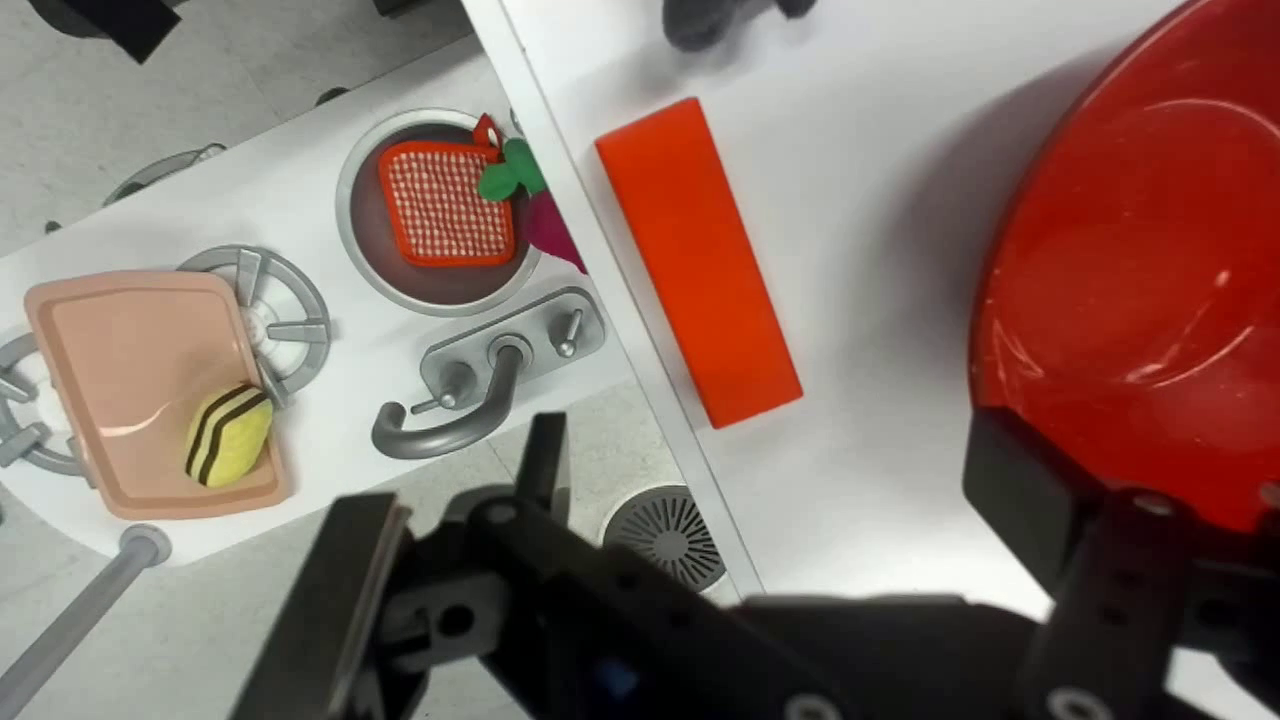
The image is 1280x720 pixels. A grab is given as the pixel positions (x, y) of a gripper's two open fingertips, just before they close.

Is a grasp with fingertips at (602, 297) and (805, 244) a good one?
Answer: Yes

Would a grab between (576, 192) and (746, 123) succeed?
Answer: Yes

